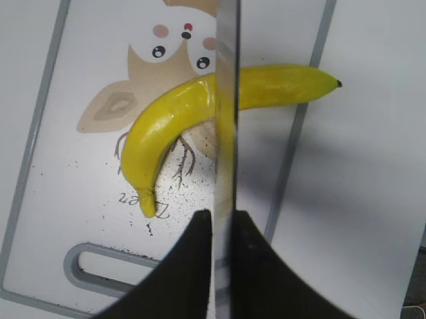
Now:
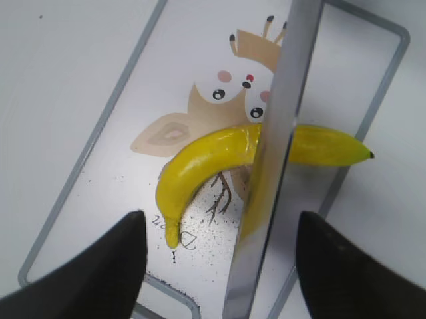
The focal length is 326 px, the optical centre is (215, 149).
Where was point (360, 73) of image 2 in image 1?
out of view
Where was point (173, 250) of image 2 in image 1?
[147, 223]
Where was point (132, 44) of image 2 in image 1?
[51, 15]
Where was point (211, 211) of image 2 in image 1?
[177, 176]
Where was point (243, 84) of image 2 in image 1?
[183, 34]
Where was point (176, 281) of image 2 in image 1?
[157, 252]
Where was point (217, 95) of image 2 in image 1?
[157, 53]
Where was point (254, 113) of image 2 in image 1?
[201, 64]
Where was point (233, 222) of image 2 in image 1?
[202, 181]
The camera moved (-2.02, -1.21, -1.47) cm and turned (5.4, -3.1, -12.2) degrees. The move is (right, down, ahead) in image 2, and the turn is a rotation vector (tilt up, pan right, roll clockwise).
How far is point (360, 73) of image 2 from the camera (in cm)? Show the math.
In image 1: out of view, so can't triangulate
Depth ≈ 29.4 cm
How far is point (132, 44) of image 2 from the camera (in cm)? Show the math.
In image 1: (51, 15)
Lens distortion: small
Without the rotation = (51, 15) rotated by (-5.4, 3.1, 12.2) degrees = (105, 24)
Parallax in x = 105 - 132 = -27 px
Pixels from centre = 105 - 215 = -110 px
Depth = (focal length * move right - pixels from centre * move ahead) / parallax = (326 * (-2.02) - (-110) * (-1.47)) / (-27) = (-658.52 - 161.7) / (-27) = -820.22 / (-27) = 30.4 cm
